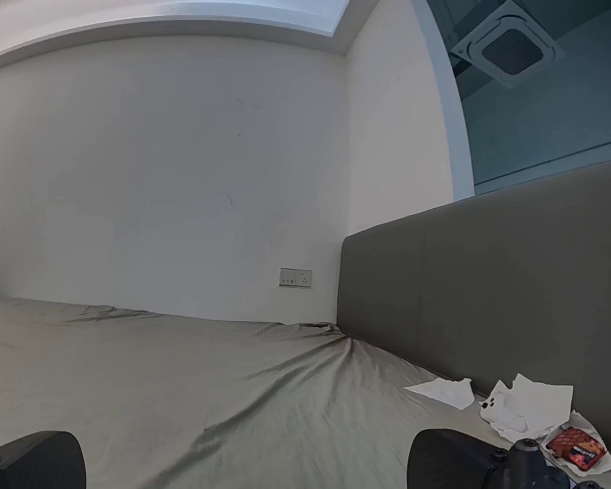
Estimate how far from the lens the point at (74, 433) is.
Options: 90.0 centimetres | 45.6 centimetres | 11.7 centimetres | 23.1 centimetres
23.1 centimetres
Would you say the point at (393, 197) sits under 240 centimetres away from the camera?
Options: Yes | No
Yes
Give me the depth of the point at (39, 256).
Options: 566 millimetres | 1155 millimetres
1155 millimetres
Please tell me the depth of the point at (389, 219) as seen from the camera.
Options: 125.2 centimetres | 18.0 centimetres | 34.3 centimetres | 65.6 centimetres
125.2 centimetres
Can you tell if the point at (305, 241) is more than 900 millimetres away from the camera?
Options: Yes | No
Yes
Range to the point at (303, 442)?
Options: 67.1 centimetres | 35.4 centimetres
35.4 centimetres
